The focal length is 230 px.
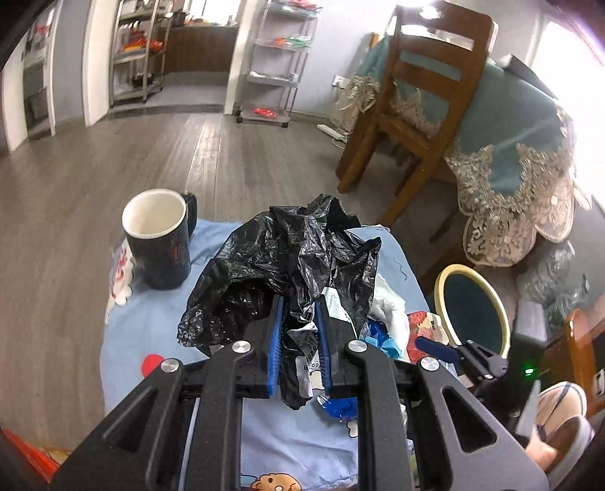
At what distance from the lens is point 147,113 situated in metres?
1.224

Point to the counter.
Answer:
[159,328]

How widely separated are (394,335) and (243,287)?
0.717 ft

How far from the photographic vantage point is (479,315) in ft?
1.465

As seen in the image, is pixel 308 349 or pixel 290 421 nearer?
pixel 308 349

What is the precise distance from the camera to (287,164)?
1060 mm

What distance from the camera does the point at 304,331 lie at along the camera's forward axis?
0.104 meters

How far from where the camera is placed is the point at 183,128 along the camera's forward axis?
1116 mm

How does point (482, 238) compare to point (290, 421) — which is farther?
point (482, 238)

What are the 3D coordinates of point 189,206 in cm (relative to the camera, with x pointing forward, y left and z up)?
(29.7, 15.5, 5.7)

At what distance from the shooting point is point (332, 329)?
0.289 ft

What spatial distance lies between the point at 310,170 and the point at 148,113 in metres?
1.330

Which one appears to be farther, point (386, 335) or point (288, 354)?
point (386, 335)

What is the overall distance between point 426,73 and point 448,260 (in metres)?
0.561

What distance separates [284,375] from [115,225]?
2.571 feet

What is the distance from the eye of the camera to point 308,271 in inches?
4.33

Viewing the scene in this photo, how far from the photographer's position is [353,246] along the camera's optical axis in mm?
158

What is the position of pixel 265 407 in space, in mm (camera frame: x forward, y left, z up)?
(221, 40, -185)
